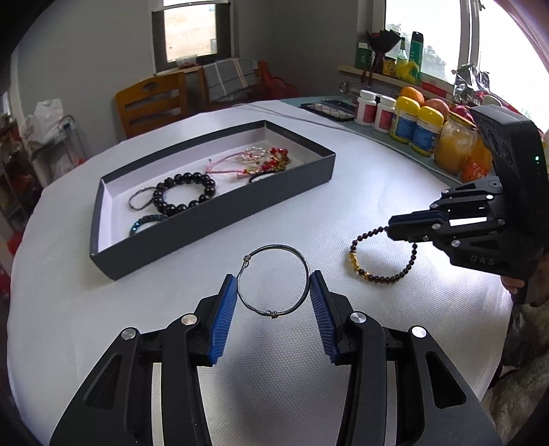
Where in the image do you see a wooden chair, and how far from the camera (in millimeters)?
[151,103], 869 millimeters

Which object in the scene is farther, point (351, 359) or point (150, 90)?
point (150, 90)

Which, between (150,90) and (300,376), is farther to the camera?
(150,90)

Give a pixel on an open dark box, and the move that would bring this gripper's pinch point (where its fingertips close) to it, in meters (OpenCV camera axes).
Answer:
[213, 220], offset (-0.059, -0.041, 0.068)

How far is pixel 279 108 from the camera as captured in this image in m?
0.54

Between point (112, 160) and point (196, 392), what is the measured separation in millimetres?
510

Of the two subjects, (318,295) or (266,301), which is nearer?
(318,295)

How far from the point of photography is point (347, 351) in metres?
0.06

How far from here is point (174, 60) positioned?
885 mm

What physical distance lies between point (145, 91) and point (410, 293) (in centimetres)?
132.7

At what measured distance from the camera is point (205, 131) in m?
0.42

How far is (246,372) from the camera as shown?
0.12 meters

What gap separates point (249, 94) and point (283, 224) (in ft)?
3.75

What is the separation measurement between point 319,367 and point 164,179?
305 millimetres

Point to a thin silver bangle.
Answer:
[273,314]

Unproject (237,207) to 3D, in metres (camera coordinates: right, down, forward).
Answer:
(-0.037, -0.019, 0.208)

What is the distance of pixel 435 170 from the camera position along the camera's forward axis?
0.32m

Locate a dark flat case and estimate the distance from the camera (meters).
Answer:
(329, 108), 0.534 meters

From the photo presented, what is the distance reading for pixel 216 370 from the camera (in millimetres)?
120

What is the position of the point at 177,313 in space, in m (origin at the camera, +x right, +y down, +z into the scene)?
(-0.079, 0.070, 0.149)

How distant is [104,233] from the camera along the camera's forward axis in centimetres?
18.7
